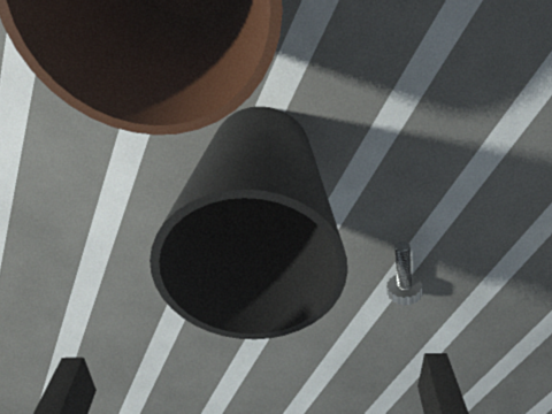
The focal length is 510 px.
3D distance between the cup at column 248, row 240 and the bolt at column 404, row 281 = 3.7 inches
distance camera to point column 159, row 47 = 7.1 inches
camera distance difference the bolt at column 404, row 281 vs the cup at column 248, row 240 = 1.7 inches
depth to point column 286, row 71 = 8.6 inches
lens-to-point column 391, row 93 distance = 8.8 inches
